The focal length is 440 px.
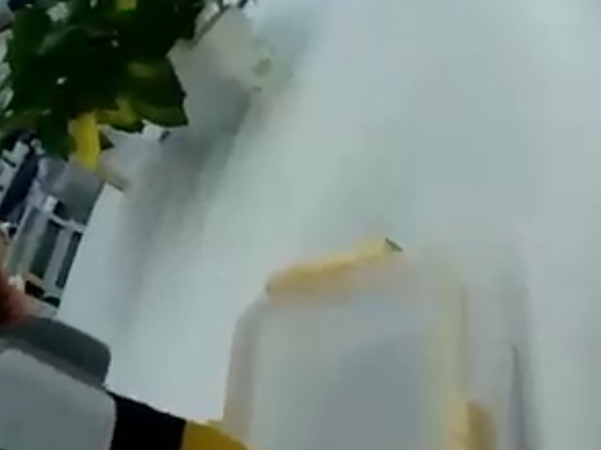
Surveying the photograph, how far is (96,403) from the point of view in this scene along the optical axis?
78 millimetres

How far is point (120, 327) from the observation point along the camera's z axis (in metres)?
0.51

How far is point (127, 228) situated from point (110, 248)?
0.217 feet

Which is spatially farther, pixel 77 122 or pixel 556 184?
pixel 77 122

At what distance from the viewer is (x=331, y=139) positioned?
1.153ft

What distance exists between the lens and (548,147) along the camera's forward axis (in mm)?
204

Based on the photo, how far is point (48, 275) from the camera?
2522 millimetres

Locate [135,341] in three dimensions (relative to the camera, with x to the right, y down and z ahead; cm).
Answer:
(-19.2, 12.0, 45.6)

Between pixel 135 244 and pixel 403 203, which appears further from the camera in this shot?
pixel 135 244

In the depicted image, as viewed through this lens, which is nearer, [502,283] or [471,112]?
[502,283]

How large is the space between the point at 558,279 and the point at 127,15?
0.45 m

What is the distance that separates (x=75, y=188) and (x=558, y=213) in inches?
114.30

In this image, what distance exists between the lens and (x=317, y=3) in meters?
0.59

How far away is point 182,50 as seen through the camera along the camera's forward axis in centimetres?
44.2

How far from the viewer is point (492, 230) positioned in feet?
0.67

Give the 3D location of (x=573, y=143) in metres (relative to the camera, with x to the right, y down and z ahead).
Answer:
(0.138, -0.049, 0.194)

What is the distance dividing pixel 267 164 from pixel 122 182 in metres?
0.46

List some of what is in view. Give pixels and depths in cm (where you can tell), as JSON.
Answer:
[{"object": "clear plastic food container", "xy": [360, 430]}, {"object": "potted green plant", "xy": [112, 38], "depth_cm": 39.4}]
